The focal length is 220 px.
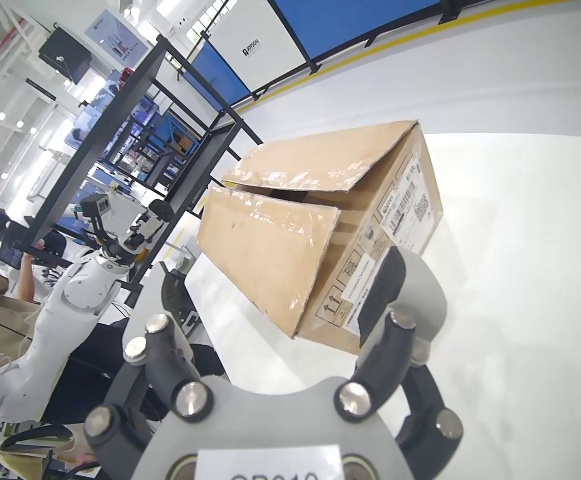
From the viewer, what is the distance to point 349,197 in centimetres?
22.9

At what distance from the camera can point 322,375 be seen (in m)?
0.32

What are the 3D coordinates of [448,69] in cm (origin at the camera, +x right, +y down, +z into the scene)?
(106.4, -108.5, 128.5)

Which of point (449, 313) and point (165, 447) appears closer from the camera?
point (165, 447)

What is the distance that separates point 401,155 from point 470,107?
4.590ft

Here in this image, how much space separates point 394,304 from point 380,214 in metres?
0.15

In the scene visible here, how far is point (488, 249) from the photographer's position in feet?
0.83

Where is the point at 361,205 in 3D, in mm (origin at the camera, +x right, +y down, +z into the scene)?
(75, -31, 211)

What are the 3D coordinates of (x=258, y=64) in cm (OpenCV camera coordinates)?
(-34.6, -237.3, 287.7)

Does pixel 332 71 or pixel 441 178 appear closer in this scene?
pixel 441 178

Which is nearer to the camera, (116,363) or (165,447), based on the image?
(165,447)

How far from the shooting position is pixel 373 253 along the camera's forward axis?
0.748 feet

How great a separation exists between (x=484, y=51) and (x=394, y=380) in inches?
78.94

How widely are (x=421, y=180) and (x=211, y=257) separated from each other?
0.31 m

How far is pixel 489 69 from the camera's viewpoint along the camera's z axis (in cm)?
108.9

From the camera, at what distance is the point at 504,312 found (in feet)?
0.72

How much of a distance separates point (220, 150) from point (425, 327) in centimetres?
91.5

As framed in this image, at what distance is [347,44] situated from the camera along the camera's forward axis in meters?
2.11

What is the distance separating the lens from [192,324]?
1.53 meters

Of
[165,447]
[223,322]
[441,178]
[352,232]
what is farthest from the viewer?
[223,322]

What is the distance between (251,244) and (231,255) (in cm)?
4.9

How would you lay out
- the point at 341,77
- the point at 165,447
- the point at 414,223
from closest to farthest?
the point at 165,447 < the point at 414,223 < the point at 341,77

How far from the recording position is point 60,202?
682mm
